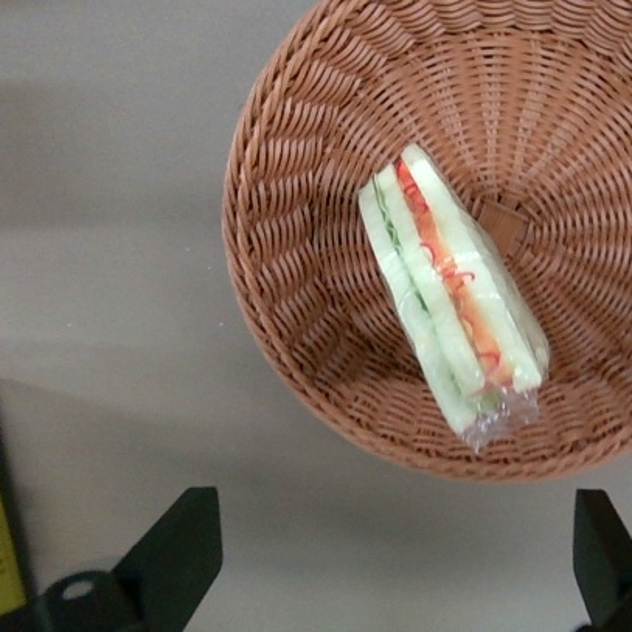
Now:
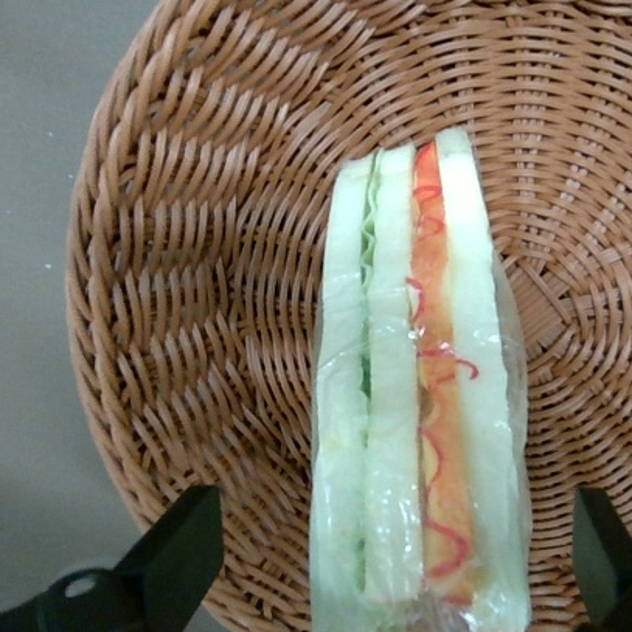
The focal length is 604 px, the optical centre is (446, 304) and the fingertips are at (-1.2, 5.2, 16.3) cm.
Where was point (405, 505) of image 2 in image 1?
[464, 350]
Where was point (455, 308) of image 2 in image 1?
[450, 248]
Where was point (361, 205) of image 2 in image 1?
[379, 213]
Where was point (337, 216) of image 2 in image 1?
[369, 223]
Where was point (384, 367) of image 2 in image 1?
[428, 293]
